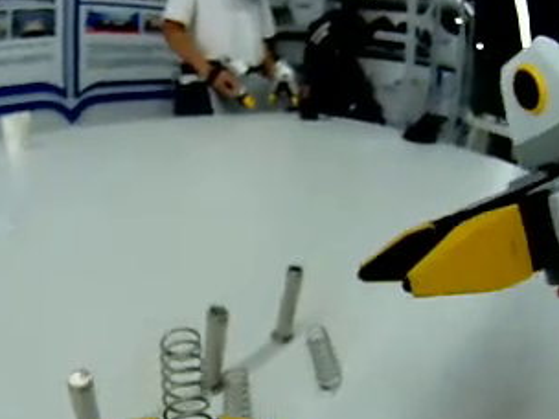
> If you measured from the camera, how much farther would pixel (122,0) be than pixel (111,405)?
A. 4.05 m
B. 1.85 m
B.
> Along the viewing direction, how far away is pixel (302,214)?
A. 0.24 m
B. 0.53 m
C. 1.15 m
B.
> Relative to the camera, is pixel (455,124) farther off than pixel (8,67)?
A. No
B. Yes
B.
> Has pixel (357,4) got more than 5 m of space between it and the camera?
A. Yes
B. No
B.
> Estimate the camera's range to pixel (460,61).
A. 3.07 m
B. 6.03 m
A.
